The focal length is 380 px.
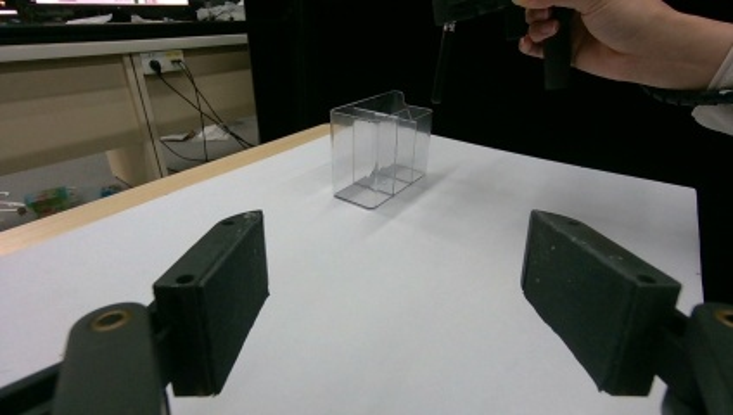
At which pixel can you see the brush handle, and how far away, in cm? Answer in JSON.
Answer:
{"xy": [441, 59], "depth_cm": 40.2}

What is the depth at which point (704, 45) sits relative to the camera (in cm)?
29.7

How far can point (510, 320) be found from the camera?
0.272 meters

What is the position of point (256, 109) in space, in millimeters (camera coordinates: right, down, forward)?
(-431, -387, 1494)

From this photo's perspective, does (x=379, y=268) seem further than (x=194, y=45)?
No

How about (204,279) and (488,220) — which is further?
(488,220)

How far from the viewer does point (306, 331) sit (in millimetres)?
258

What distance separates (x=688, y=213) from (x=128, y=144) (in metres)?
1.736

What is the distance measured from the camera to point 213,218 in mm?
387

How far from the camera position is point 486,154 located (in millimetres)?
569

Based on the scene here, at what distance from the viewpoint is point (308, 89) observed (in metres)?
1.427

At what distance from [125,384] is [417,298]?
0.257m

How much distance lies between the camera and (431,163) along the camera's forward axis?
1.749ft

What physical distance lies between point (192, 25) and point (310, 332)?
3.792 feet

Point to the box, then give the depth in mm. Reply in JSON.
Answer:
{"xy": [381, 147], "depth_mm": 386}

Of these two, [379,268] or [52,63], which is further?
[52,63]

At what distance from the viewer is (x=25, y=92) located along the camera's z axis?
1201 mm

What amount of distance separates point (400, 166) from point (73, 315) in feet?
1.056

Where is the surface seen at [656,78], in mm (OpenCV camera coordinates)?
(255, -112, 325)
